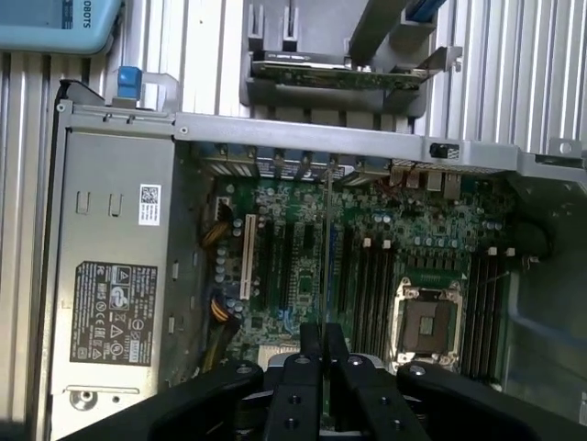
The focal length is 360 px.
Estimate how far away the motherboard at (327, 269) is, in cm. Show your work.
Actual size ≈ 31.2 cm
Endpoints: (214, 269), (503, 269)
Size in pixels = 503 - 214 = 289 px
Distance = focal length · actual size / size in pixels = 360 · 31.2 / 289 = 38.9 cm
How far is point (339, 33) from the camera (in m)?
0.390
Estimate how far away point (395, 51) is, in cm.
39.5
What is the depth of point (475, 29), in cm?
41.2
